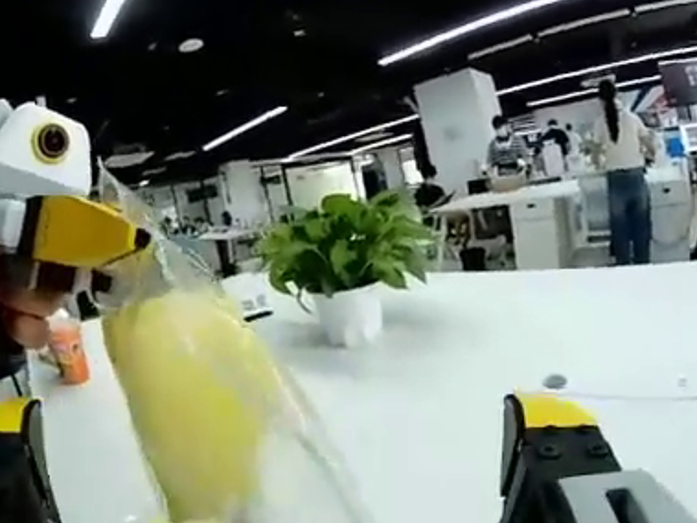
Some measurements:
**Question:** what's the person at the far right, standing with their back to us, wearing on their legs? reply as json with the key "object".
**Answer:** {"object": "blue jeans"}

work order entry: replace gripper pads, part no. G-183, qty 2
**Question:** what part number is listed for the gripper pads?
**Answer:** the part number listed is G-183.

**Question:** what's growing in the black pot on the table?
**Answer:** the pot is actually white, and it has a leafy green plant in it.

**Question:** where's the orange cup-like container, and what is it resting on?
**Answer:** it's on the white table, over on the left side behind the clear plastic bag.

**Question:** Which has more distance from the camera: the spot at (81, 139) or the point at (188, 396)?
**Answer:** I think the spot at (81, 139).

